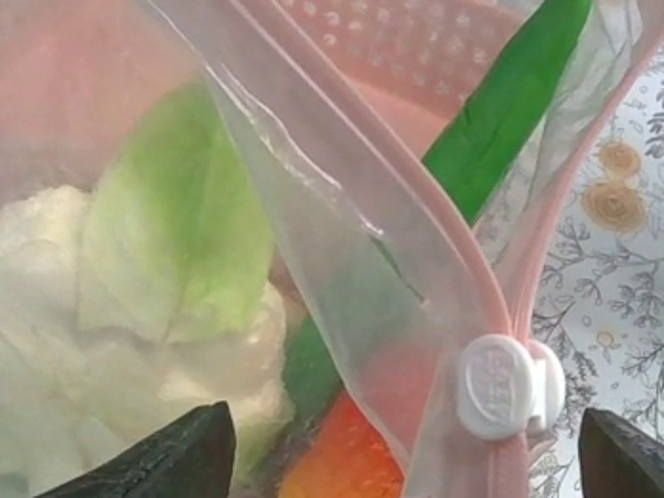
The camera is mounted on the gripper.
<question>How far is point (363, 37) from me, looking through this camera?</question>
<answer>49.7 cm</answer>
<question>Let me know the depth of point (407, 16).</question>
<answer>47.4 cm</answer>
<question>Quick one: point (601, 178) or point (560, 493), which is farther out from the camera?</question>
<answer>point (601, 178)</answer>
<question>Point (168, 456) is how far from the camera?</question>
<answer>11.7 cm</answer>
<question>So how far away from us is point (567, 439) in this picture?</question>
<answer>38.5 cm</answer>
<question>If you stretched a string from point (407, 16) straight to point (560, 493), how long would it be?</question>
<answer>27.4 cm</answer>
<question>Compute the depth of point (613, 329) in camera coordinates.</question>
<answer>42.7 cm</answer>
